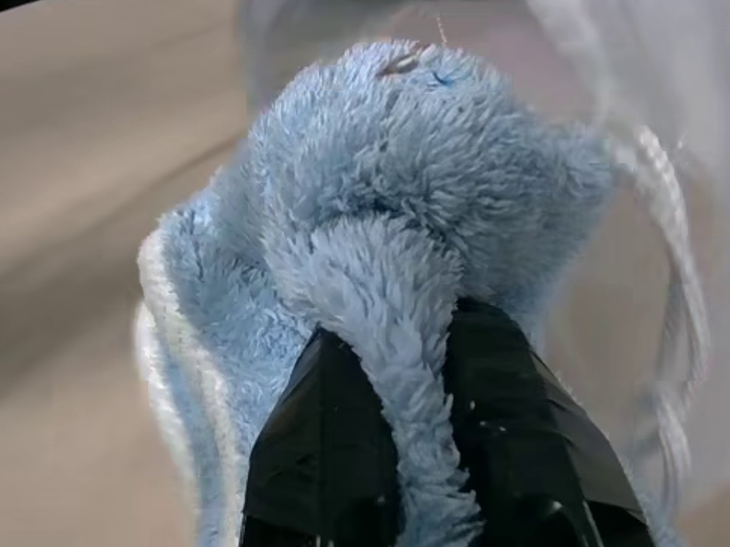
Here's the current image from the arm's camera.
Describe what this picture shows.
Two black gripper fingers are pinching a fluffy light blue cloth with white edging, with a white cord and a pale translucent material beside it.
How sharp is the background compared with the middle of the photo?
Blurrier than the middle
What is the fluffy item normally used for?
Soft cloth like this is normally used for wiping or drying things.
Determine the distance from the towel @ (389, 201) to point (522, 313). Report lengths in centimetres.
about 2.8 cm
